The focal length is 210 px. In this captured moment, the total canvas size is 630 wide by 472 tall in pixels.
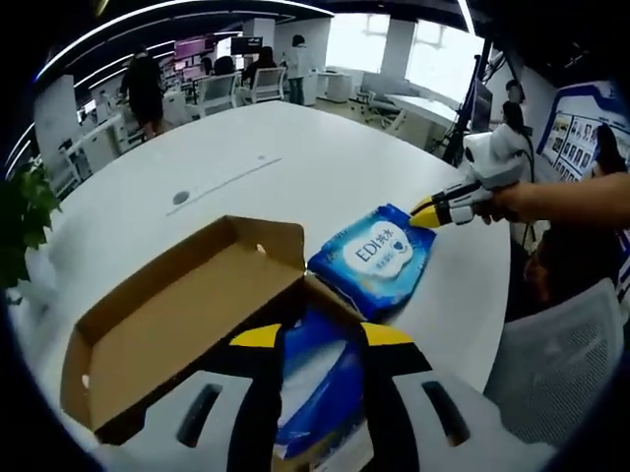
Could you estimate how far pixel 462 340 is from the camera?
8.22 inches

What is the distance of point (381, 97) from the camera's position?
10.949 ft

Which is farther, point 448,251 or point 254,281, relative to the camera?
point 448,251

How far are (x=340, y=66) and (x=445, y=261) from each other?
18.468ft

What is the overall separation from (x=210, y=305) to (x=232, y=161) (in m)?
0.392

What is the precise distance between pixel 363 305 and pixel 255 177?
332 mm

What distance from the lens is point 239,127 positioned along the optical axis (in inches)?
24.40

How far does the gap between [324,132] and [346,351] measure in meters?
0.630

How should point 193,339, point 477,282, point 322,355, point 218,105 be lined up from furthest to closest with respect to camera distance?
1. point 218,105
2. point 477,282
3. point 322,355
4. point 193,339

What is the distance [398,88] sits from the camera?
3356mm

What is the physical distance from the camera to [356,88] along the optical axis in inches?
157.05

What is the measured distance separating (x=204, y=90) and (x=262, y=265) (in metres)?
2.395

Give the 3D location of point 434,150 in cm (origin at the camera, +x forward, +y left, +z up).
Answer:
(263.3, -168.9, 125.6)

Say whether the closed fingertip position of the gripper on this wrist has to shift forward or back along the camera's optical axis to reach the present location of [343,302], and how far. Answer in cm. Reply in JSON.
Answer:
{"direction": "forward", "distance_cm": 2.5}

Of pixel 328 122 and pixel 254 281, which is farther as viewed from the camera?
pixel 328 122

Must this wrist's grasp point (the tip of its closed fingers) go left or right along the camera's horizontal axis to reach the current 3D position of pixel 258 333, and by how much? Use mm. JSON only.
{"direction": "left", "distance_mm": 27}

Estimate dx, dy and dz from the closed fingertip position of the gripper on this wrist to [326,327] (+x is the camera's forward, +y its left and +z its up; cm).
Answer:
(4.7, -0.6, -3.3)

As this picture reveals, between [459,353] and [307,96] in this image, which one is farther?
[307,96]

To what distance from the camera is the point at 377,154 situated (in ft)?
1.759

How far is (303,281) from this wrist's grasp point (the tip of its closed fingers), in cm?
4.3

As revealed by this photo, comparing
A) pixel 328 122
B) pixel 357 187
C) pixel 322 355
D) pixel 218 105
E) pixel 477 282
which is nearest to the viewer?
pixel 322 355

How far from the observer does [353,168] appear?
1.526 ft

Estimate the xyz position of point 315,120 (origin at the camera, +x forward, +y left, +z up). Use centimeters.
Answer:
(70.5, 2.7, 43.1)

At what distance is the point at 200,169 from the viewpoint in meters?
0.417

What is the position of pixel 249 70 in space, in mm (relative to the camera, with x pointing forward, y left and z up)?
(2164, 1050, 2358)

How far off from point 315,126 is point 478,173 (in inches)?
23.04

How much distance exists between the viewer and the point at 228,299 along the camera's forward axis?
6.20 inches
